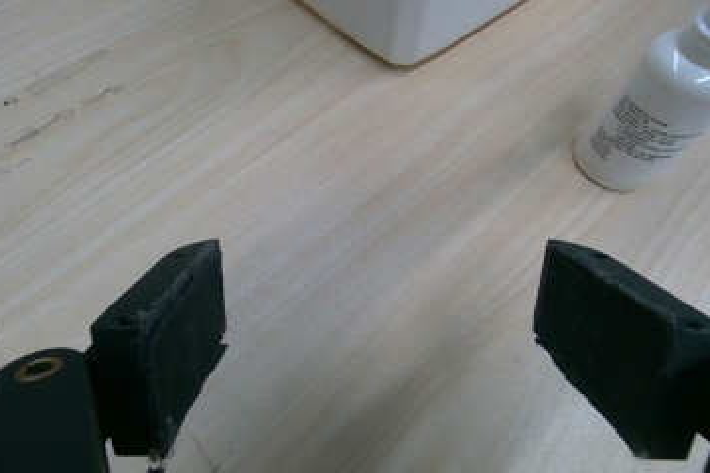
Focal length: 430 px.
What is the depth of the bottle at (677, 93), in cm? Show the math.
Physical size ≈ 2.9 cm
Edge pixels: (644, 56), (706, 125)
Size in the image = √((706 - 644)² + (125 - 56)²) = 93 px
Distance = focal length · physical size / size in the image = 430 · 2.9 / 93 = 13.4 cm
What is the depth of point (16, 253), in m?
0.155
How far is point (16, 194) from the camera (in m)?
0.167
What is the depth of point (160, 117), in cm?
18.6
